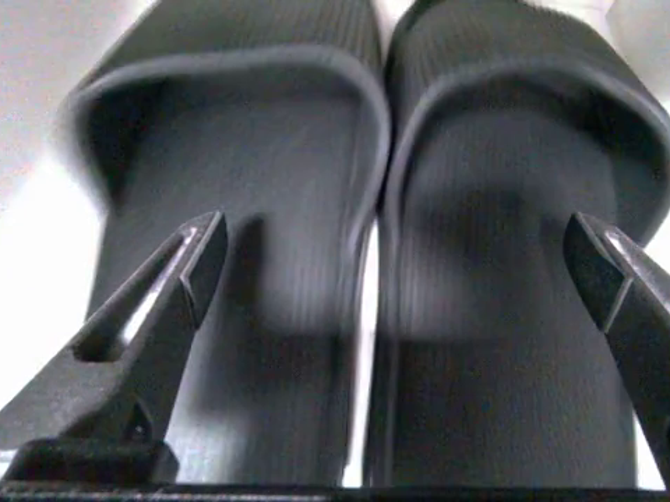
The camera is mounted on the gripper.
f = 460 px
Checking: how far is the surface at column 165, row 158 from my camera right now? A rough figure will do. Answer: Somewhere near 16 cm.
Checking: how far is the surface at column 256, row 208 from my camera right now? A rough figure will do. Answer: Somewhere near 14 cm.
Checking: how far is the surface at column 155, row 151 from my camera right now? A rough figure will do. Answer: Somewhere near 16 cm.
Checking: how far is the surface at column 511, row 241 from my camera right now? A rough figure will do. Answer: Somewhere near 13 cm.
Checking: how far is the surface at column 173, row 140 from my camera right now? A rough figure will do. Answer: Somewhere near 15 cm.
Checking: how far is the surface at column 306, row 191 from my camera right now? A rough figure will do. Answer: Somewhere near 14 cm.
